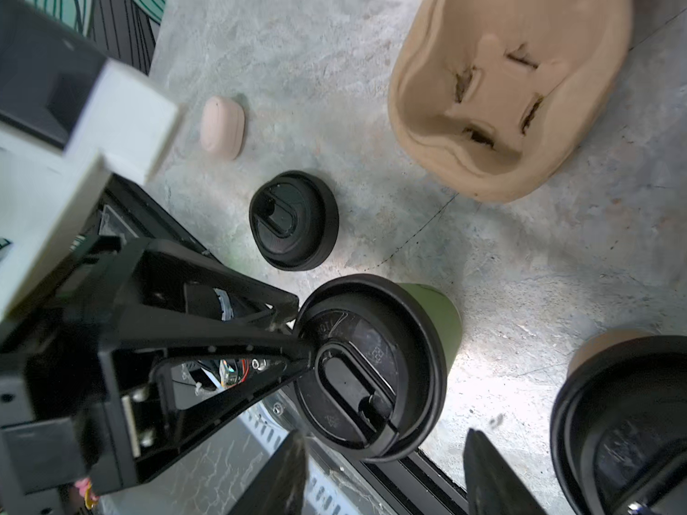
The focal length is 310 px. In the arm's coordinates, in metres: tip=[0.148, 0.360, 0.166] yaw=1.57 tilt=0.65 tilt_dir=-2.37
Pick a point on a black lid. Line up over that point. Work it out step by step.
Black lid: at (292, 211)
Spot straight below the gripper: (434, 387)
Gap right in the picture: about -0.155 m
Gap up in the picture: about 0.098 m
Picture right, in the arm's axes = (cos(yaw), sin(yaw)) = (cos(1.57), sin(1.57)) = (0.001, 1.000)
Picture up, in the arm's axes = (-sin(yaw), cos(yaw)) = (-1.000, 0.001)
Move = gap right * picture right + gap up * picture up = -0.155 * (0.001, 1.000) + 0.098 * (-1.000, 0.001) = (-0.098, -0.155) m
Target = tip + move = (0.148, 0.360) + (-0.098, -0.155) = (0.050, 0.205) m
Distance to move = sqrt((-0.098)^2 + (-0.155)^2) = 0.183 m
Lined up to begin with (within 0.02 m)? 0.183 >= 0.02, so no
